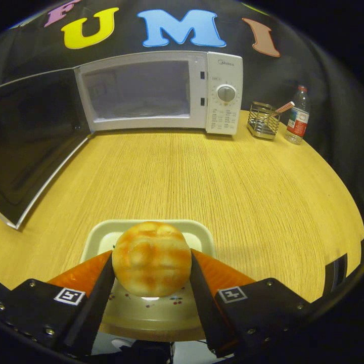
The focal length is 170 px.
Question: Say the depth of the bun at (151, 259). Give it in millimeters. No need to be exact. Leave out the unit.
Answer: 104

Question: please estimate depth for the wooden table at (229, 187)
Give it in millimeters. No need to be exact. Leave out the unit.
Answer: 264

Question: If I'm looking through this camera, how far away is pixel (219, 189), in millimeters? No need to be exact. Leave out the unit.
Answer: 260

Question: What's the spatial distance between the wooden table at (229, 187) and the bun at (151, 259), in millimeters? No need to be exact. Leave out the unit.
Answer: 195

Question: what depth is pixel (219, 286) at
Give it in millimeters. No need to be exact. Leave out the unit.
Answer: 81

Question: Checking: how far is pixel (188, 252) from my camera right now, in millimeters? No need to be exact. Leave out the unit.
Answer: 123

